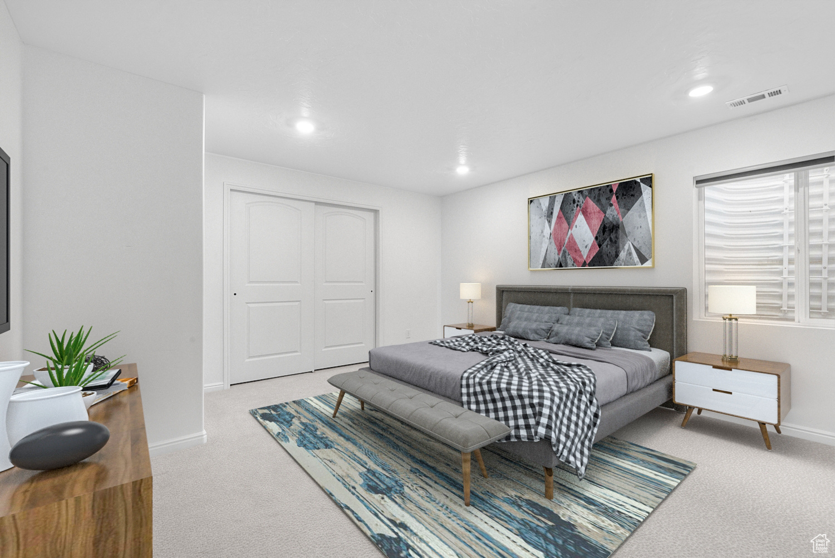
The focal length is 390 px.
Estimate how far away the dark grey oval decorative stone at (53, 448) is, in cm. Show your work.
Opposite edges: (9, 459), (109, 431)
Real span ≈ 24.2 cm
Apparent span = √((109 - 9)² + (459 - 431)²) = 104 px
Depth = focal length · real span / apparent span = 390 · 24.2 / 104 = 90.8 cm
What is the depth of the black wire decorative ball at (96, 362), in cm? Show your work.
Opposite edges: (86, 361), (110, 361)
Real span ≈ 12.1 cm
Apparent span = 110 - 86 = 24 px
Depth = focal length · real span / apparent span = 390 · 12.1 / 24 = 196.6 cm
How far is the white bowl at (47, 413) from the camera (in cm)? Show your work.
Opposite edges: (6, 423), (82, 396)
Real span ≈ 20.5 cm
Apparent span = √((82 - 6)² + (423 - 396)²) = 81 px
Depth = focal length · real span / apparent span = 390 · 20.5 / 81 = 98.7 cm
